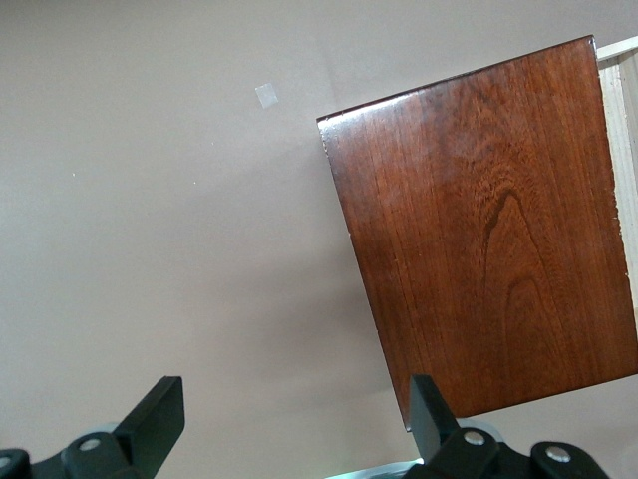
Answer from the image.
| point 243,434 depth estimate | 65.7 cm |
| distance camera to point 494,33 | 53.0 cm |
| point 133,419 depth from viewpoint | 12.0 cm |
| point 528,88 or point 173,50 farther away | point 173,50 |
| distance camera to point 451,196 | 36.8 cm |
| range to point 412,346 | 39.9 cm |
